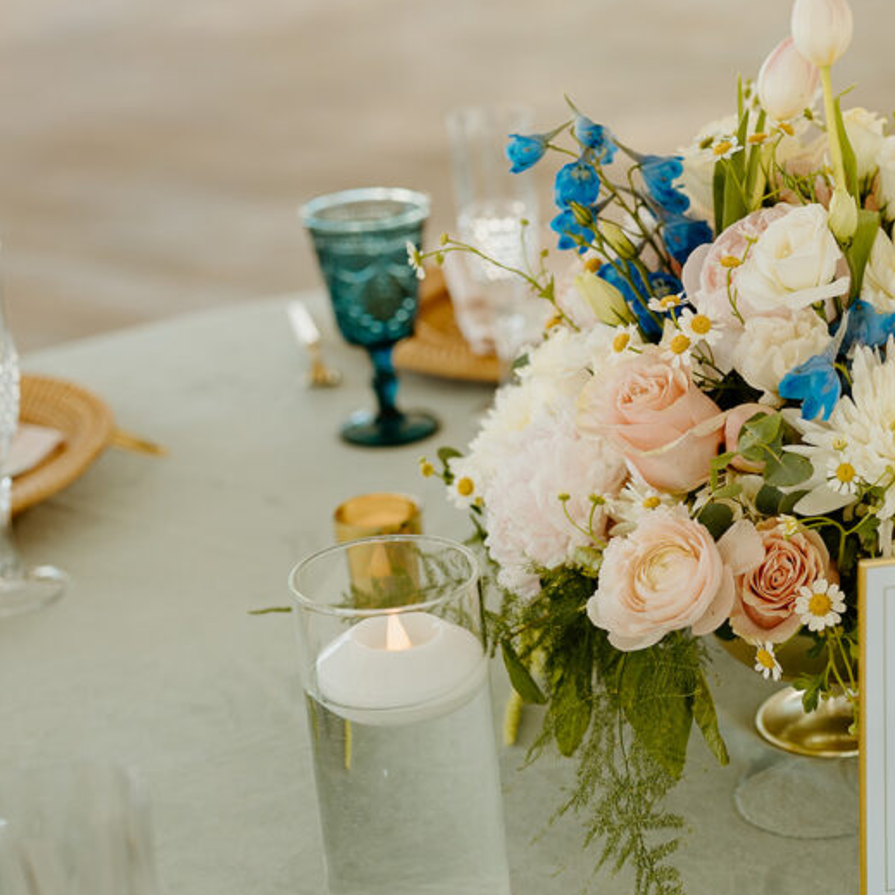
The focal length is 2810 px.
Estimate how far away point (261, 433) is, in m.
1.847
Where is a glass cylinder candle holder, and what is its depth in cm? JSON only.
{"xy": [407, 768], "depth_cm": 127.1}
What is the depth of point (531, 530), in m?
1.363
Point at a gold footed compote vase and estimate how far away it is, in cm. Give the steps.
Pixel: (802, 761)
Edges: (785, 650), (811, 837)
Span in the image = sqrt((811 - 785)^2 + (837 - 650)^2) = 189 px
True span ≈ 9.7 cm
Depth = focal length * true span / span in the image = 2810 * 9.7 / 189 = 144.2 cm
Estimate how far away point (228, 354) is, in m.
1.984
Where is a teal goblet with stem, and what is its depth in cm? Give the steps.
Pixel: (373, 294)
Edges: (361, 190), (390, 445)
Span in the image = sqrt((390 - 361)^2 + (445 - 190)^2) = 257 px
True span ≈ 16.4 cm
Depth = focal length * true span / span in the image = 2810 * 16.4 / 257 = 179.3 cm
